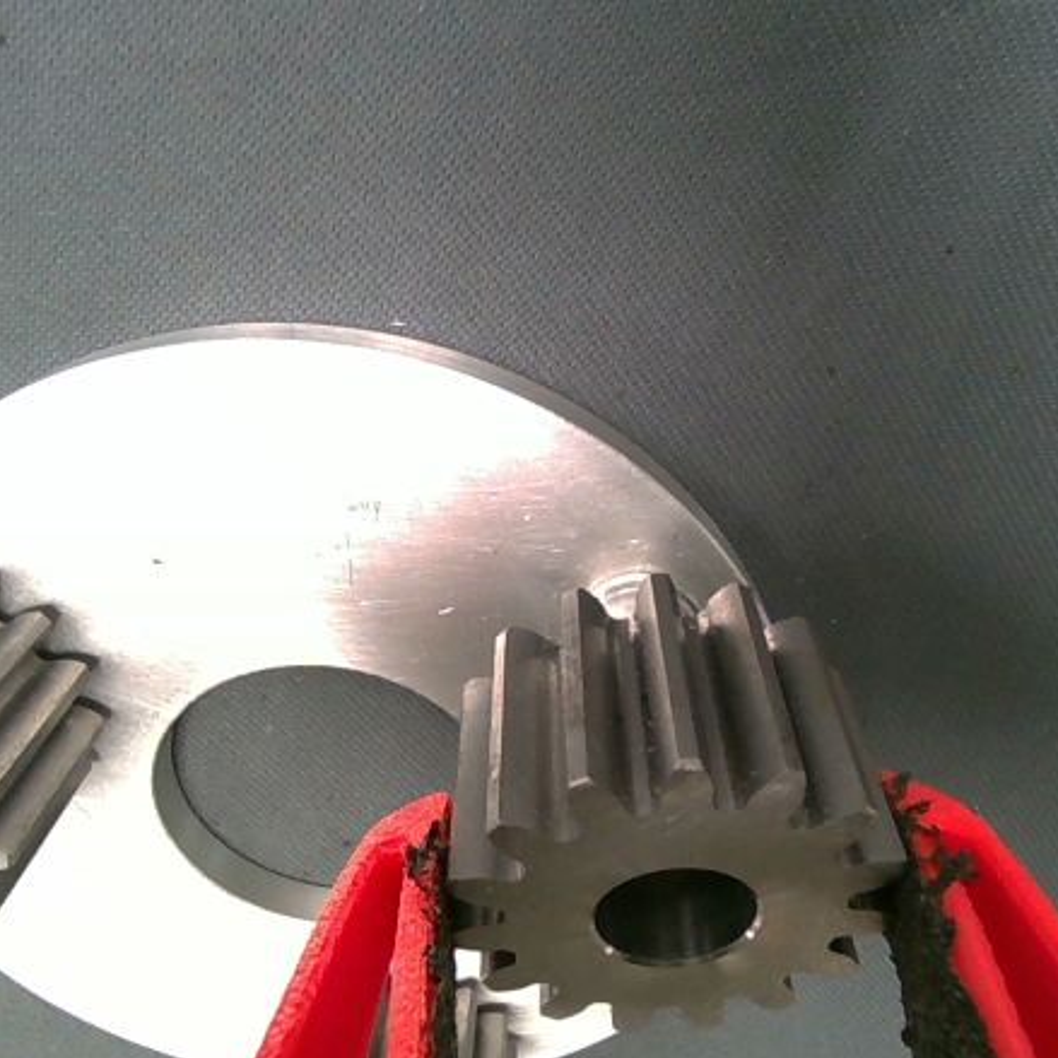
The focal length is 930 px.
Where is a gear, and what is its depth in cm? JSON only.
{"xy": [673, 837], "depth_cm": 7.8}
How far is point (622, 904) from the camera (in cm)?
9.0
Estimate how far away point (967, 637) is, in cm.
13.1
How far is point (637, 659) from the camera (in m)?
0.09
